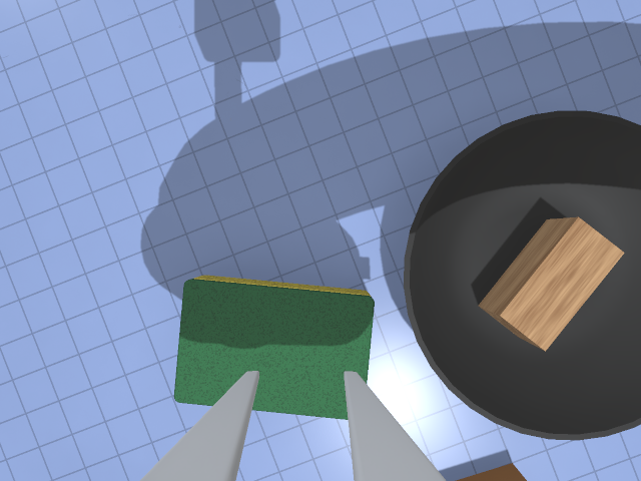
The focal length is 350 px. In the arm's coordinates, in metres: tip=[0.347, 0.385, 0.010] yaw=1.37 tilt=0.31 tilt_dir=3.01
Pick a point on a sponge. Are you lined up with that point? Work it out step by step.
Sponge: at (272, 343)
Spot straight below the gripper: (306, 347)
Gap right in the image ≈ -0.018 m
Gap up in the image ≈ 0.002 m
Image right, in the arm's axes = (cos(yaw), sin(yaw)) = (cos(1.37), sin(1.37)) = (0.199, 0.980)
Image up, in the arm's axes = (-sin(yaw), cos(yaw)) = (-0.980, 0.199)
Move = gap right × image right + gap up × image up = -0.018 × (0.199, 0.980) + 0.002 × (-0.980, 0.199) = (-0.006, -0.017) m
Goal = tip + move = (0.347, 0.385) + (-0.006, -0.017) = (0.341, 0.368) m
Distance to move = √((-0.006)² + (-0.017)²) = 0.018 m
Lined up (within 0.02 m)? 0.018 < 0.02, so yes
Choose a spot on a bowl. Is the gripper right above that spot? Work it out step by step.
Bowl: at (490, 236)
Spot straight below the gripper: (306, 347)
Gap right in the image ≈ 0.106 m
Gap up in the image ≈ 0.059 m
Image right, in the arm's axes = (cos(yaw), sin(yaw)) = (cos(1.37), sin(1.37)) = (0.199, 0.980)
Image up, in the arm's axes = (-sin(yaw), cos(yaw)) = (-0.980, 0.199)
Move = gap right × image right + gap up × image up = 0.106 × (0.199, 0.980) + 0.059 × (-0.980, 0.199) = (-0.037, 0.116) m
Goal = tip + move = (0.347, 0.385) + (-0.037, 0.116) = (0.310, 0.501) m
Distance to move = √((-0.037)² + 0.116²) = 0.122 m
Lined up (within 0.02 m)? 0.122 ≥ 0.02, so no
